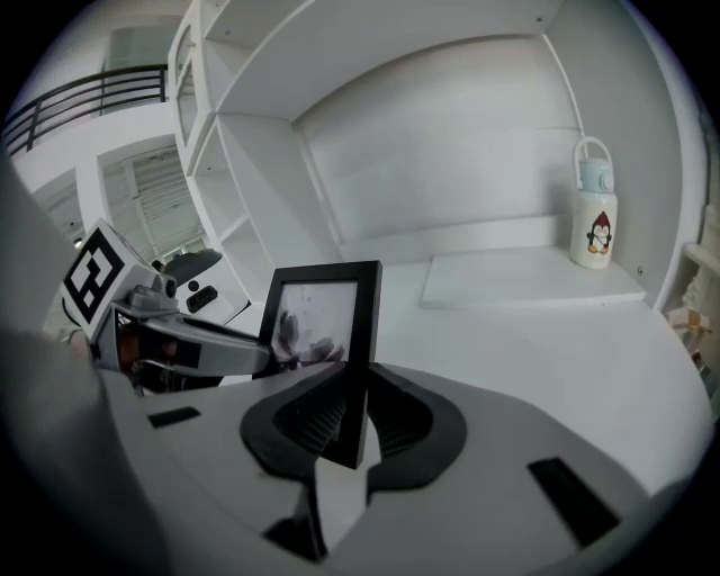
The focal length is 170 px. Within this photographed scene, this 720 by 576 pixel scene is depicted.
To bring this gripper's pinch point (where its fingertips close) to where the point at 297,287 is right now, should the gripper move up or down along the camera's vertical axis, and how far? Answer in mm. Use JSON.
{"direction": "up", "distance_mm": 48}

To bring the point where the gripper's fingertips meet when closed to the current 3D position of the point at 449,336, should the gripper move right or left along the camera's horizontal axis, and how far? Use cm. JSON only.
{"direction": "right", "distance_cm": 12.4}

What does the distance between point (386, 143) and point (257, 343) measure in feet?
1.559

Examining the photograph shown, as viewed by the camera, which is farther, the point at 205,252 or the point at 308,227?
the point at 205,252

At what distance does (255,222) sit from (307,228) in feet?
0.474

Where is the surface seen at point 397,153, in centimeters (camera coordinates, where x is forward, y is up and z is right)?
(34.9, 31.2, 9.1)

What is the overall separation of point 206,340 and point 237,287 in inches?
36.59

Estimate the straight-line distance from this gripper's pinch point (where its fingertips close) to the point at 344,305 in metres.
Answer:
0.042

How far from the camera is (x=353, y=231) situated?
520 mm

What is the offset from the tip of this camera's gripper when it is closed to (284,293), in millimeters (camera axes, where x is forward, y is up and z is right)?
(42, 43, -63)

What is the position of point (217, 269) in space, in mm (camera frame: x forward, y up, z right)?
(733, 66, -744)

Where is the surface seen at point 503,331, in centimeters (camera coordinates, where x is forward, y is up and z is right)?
(17.1, -6.2, 18.0)

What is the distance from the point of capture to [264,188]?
325 millimetres

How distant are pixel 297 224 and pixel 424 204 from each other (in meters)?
0.323

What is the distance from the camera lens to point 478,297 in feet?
0.729

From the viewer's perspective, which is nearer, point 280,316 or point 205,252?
point 280,316

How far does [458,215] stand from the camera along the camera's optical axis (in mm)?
357

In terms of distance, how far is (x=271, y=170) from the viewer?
336 mm

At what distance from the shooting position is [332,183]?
1.535 ft

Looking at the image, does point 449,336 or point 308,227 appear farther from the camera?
point 308,227

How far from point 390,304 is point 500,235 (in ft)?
0.964

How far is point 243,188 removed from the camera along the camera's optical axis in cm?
28.4

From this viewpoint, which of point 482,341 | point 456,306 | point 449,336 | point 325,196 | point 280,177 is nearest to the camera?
point 482,341

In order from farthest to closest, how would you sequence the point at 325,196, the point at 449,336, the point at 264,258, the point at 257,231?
the point at 264,258
the point at 325,196
the point at 257,231
the point at 449,336

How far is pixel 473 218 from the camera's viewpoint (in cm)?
34.3

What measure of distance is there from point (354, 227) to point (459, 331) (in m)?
0.417

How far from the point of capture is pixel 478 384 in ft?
0.442
